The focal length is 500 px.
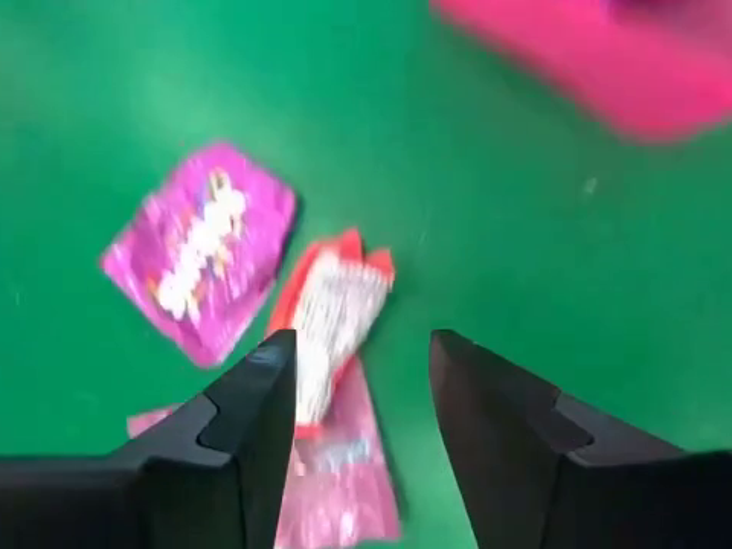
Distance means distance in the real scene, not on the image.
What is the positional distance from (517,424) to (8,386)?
259 millimetres

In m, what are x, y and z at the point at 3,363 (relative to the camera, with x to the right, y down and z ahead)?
(-0.182, 0.045, 0.236)

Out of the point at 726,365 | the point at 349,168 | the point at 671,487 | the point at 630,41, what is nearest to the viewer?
the point at 671,487

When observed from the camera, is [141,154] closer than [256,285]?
No

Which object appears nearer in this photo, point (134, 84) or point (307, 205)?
point (307, 205)

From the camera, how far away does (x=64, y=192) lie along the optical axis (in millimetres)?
232

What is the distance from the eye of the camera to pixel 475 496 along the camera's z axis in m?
0.087

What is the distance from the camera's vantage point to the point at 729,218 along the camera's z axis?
0.159m

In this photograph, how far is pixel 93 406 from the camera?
0.218m

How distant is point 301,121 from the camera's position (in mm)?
200

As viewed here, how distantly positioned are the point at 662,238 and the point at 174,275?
0.177 meters

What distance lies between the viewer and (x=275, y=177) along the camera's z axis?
19.4cm

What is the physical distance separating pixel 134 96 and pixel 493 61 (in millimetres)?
160

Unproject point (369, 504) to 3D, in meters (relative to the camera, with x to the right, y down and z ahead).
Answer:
(0.001, 0.081, 0.176)

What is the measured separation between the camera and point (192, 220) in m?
0.197

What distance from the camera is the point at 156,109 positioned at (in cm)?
22.1

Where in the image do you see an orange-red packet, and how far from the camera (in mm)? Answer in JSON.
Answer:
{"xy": [330, 324], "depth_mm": 175}

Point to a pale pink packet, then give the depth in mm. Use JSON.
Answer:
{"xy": [330, 461], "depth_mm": 182}

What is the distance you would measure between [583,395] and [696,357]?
0.035 meters
